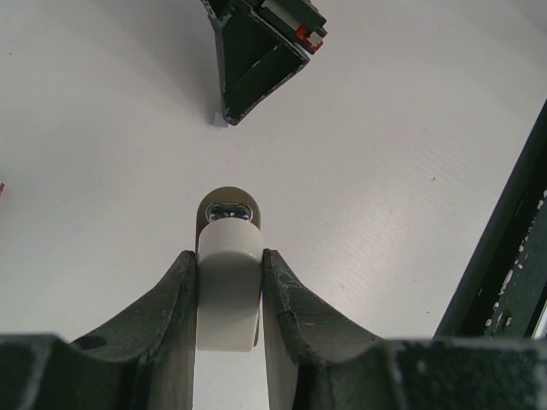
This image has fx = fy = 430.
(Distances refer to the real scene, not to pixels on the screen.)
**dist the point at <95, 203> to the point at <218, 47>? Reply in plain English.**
0.140 metres or so.

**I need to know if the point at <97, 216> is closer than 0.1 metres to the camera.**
no

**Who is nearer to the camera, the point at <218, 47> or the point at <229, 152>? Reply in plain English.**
The point at <218, 47> is the nearer one.

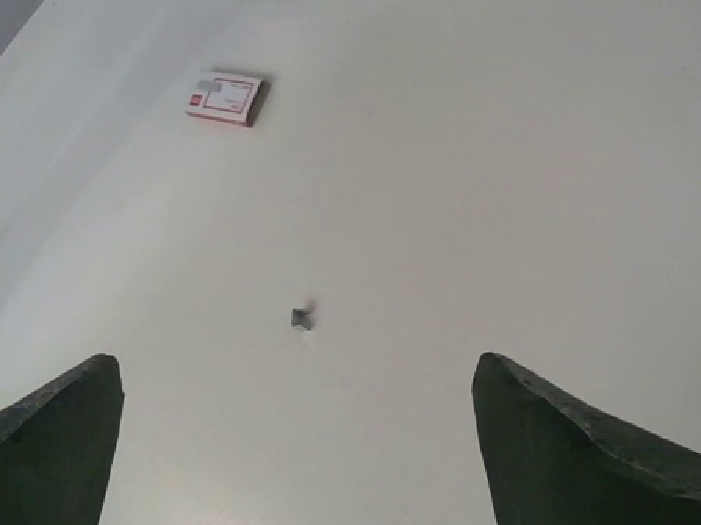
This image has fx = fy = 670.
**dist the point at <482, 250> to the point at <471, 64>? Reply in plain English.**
0.136 metres or so.

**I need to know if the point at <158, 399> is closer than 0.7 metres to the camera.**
yes

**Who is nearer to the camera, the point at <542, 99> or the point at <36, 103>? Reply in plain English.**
The point at <542, 99> is the nearer one.

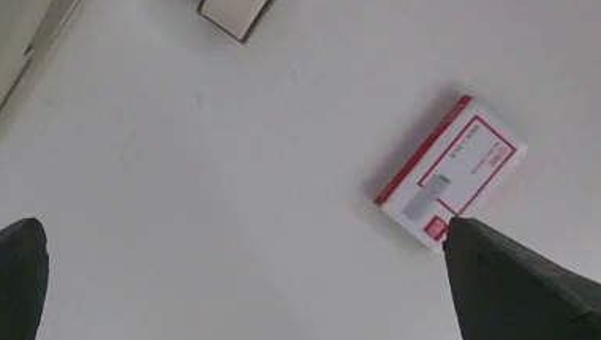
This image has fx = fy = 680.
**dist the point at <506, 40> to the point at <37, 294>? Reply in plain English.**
0.263 metres or so.

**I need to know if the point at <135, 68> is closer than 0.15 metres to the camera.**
no

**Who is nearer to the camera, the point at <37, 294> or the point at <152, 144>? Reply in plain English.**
The point at <37, 294> is the nearer one.

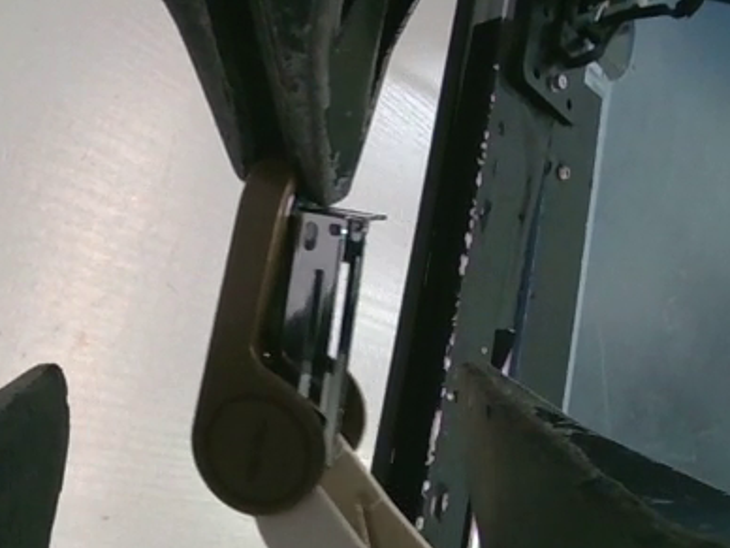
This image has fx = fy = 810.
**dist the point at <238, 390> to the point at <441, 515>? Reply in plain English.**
0.295 metres or so.

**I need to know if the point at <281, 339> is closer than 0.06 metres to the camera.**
no

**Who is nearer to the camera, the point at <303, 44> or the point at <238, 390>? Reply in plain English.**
The point at <303, 44> is the nearer one.

